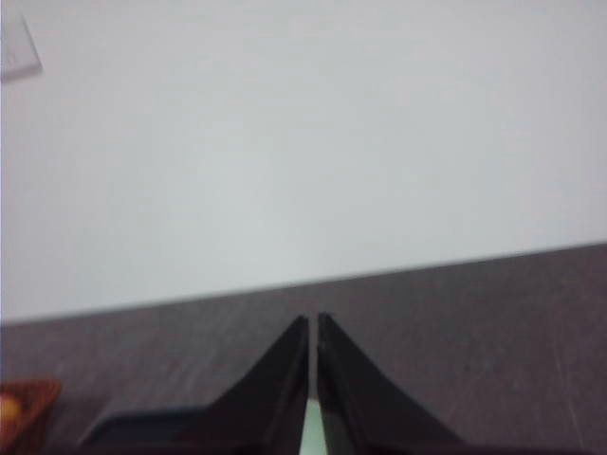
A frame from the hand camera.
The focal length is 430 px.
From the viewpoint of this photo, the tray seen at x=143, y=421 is 50.5 cm away.
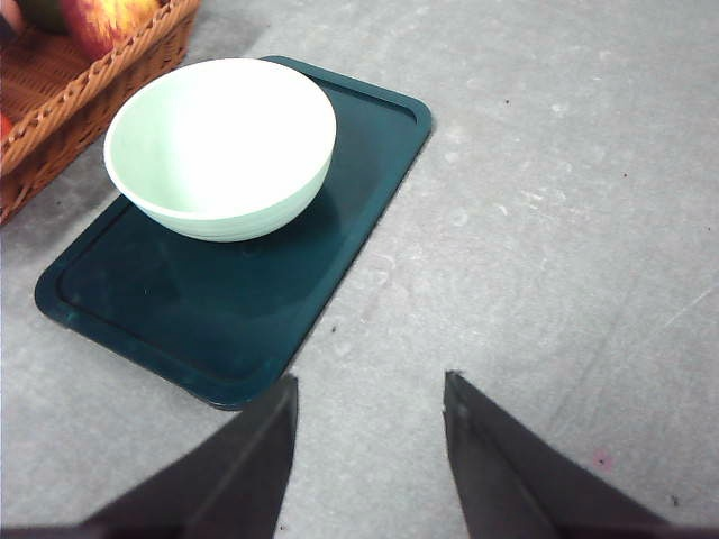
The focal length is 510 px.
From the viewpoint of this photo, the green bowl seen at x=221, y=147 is 35.0 cm away.
